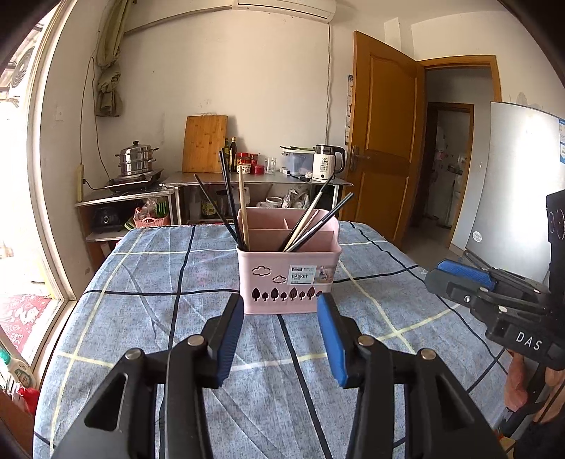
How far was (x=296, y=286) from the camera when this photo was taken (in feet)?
1.034

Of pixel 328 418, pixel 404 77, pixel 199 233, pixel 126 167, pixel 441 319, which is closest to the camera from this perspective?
pixel 328 418

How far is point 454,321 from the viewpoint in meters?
0.290

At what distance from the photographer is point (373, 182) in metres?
1.530

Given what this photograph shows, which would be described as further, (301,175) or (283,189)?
(283,189)

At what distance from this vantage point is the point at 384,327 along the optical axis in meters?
0.299

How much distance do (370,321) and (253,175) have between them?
4.273 feet

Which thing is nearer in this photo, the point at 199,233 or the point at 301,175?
the point at 199,233

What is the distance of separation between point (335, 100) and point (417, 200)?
6.937 ft

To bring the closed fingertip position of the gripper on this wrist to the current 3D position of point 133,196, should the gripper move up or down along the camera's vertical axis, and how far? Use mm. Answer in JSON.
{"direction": "up", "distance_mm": 297}

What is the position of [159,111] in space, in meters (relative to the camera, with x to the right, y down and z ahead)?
(-0.893, -0.982, 1.227)

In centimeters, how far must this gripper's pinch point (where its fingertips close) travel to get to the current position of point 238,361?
16.7

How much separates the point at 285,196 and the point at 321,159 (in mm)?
530

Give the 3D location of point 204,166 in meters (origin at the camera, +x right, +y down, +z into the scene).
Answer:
(-0.540, -0.551, 1.444)

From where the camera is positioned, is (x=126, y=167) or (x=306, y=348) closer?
(x=306, y=348)

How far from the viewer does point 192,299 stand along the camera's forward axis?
1.096 ft

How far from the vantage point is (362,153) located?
140.1 cm

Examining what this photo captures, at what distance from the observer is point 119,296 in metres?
0.308

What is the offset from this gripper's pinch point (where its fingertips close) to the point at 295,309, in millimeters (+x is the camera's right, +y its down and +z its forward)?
(26, 70, 203)

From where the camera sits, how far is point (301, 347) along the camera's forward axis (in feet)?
0.878

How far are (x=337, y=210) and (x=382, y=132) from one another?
1543 millimetres

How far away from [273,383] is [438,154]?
3.878 meters

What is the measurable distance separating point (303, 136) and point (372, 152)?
0.561 m

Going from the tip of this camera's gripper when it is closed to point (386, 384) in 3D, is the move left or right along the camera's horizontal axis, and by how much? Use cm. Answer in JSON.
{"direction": "right", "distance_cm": 3.5}

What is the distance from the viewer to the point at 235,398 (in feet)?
0.634

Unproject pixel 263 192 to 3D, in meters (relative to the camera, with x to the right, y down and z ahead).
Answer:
(-0.125, -0.402, 1.705)

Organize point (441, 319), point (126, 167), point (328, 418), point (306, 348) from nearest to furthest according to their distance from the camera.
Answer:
point (328, 418) < point (306, 348) < point (441, 319) < point (126, 167)
